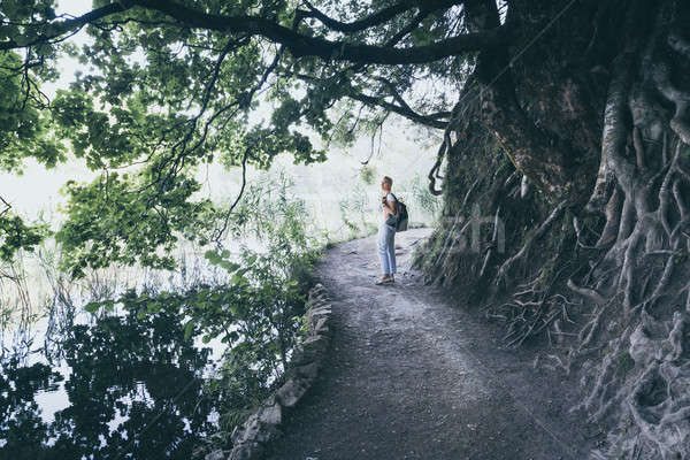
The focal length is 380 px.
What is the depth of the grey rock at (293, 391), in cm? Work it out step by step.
Edge pixels: (303, 381), (280, 404)
Real size ≈ 29.8 cm
Size in pixels = √((303 − 280)² + (404 − 381)²) = 33 px
Depth = focal length × real size ÷ size in pixels = 380 × 29.8 ÷ 33 = 343.2 cm
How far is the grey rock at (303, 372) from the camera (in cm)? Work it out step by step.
Edge pixels: (291, 371), (318, 371)
Real size ≈ 27.4 cm
Size in pixels = 318 − 291 = 27 px
Depth = focal length × real size ÷ size in pixels = 380 × 27.4 ÷ 27 = 385.6 cm
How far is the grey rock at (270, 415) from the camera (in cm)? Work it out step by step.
Edge pixels: (259, 416), (282, 416)
Real size ≈ 19.7 cm
Size in pixels = 282 − 259 = 23 px
Depth = focal length × real size ÷ size in pixels = 380 × 19.7 ÷ 23 = 325.5 cm
